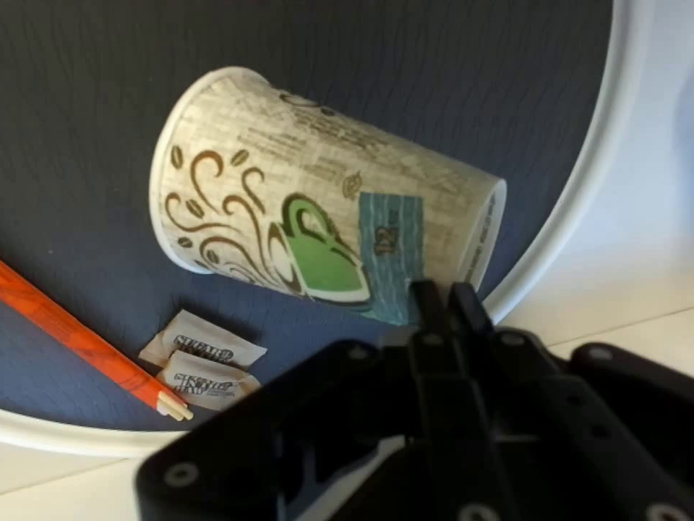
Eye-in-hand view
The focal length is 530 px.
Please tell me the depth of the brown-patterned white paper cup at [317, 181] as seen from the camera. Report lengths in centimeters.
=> Its depth is about 16.6 cm.
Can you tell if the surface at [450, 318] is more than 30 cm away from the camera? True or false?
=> False.
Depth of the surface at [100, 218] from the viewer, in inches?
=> Estimated at 10.3 in.
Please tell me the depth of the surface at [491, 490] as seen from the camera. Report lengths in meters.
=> Roughly 0.073 m from the viewpoint.
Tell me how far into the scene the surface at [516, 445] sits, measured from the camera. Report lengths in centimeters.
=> Depth: 9.5 cm.
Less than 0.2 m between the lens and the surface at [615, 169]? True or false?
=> False.
